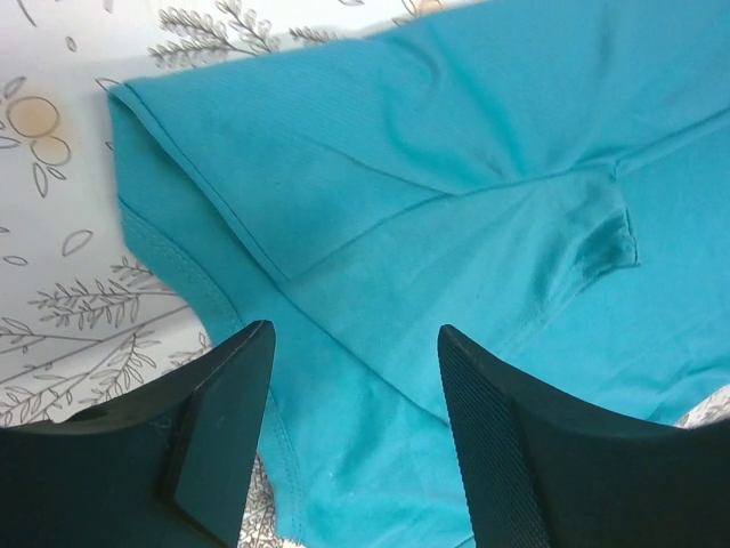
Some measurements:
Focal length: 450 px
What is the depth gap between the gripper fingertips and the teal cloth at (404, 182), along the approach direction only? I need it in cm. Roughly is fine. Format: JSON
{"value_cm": 6}
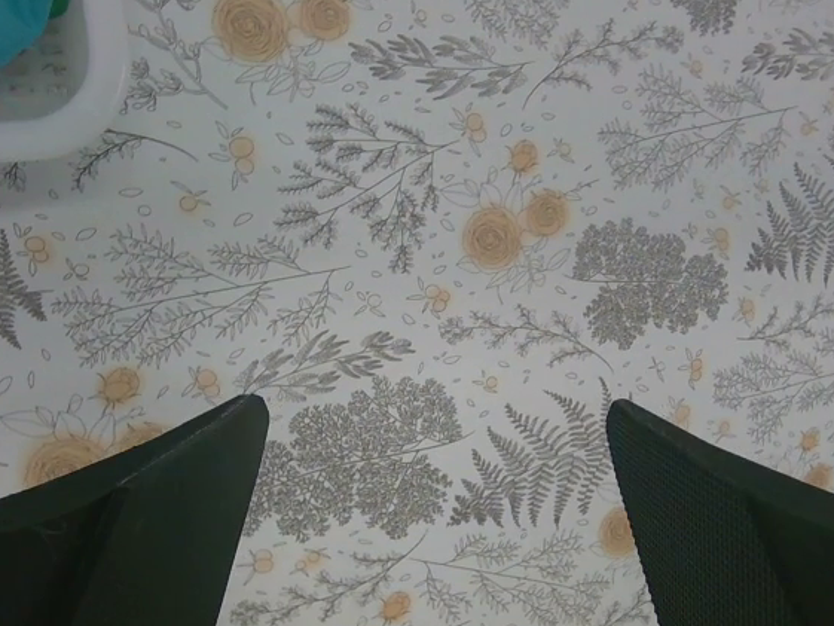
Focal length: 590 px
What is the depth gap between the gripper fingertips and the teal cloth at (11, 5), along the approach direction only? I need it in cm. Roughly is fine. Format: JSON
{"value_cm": 17}
